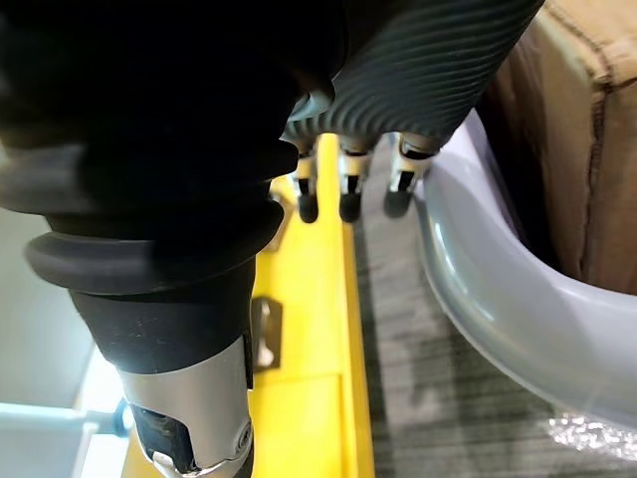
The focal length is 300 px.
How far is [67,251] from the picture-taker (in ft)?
0.153

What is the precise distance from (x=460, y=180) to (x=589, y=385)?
8.4 cm

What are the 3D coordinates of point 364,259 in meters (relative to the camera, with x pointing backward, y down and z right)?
(-0.643, 0.015, 0.115)

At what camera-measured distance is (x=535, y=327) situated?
100 millimetres

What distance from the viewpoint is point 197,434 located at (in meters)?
0.064

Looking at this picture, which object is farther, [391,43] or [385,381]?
[385,381]

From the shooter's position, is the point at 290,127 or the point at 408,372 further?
the point at 408,372

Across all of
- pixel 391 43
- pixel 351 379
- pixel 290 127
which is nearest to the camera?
pixel 391 43

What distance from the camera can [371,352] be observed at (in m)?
0.549

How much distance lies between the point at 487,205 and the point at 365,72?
81 mm

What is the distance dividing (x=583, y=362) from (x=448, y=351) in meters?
0.445

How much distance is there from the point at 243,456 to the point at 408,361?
1.600 ft

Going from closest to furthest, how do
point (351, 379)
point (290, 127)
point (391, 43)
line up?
point (391, 43) < point (290, 127) < point (351, 379)

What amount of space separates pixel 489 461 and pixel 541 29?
0.496 meters

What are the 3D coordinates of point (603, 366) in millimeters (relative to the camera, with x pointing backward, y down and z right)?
(-76, 29, 75)

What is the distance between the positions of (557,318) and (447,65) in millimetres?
85

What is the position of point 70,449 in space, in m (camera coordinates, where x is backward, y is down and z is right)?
(-0.686, 0.457, -0.561)

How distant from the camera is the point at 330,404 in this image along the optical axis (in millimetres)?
368

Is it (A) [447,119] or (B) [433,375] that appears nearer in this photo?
(A) [447,119]

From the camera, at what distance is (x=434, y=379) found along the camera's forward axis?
0.474 m

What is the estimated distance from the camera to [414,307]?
1.767 ft

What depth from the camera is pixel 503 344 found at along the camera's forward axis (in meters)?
0.103

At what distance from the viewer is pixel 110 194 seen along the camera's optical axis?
4.2cm
